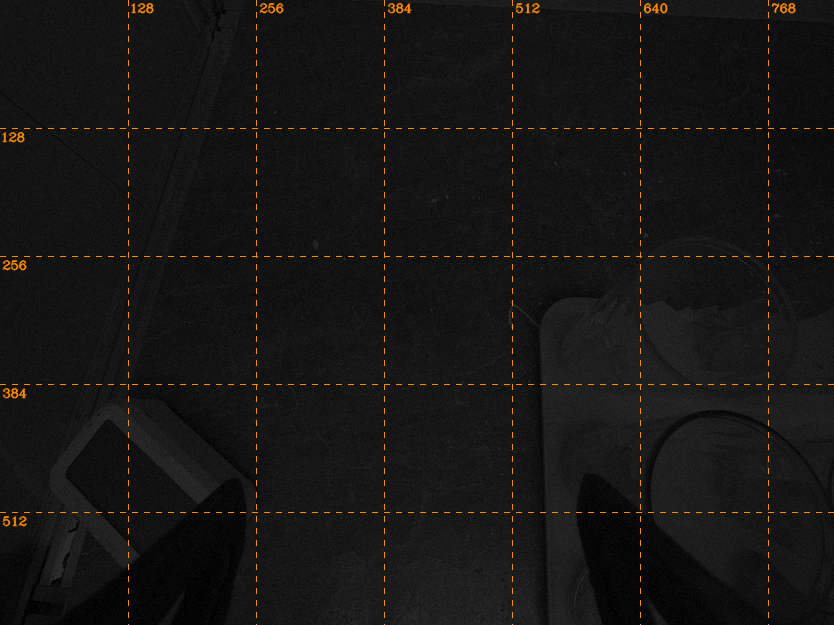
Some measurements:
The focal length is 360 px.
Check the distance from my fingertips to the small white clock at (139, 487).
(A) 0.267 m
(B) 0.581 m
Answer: A
